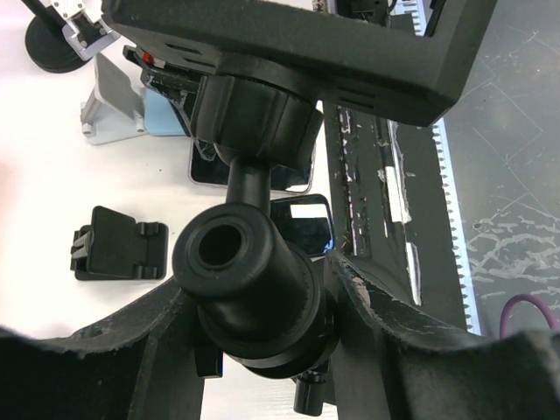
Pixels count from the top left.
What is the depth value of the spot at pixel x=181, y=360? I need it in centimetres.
9.0 centimetres or so.
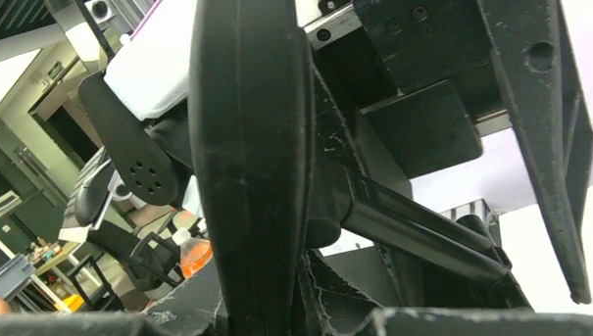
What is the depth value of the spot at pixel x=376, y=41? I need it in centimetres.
16.8 centimetres or so.
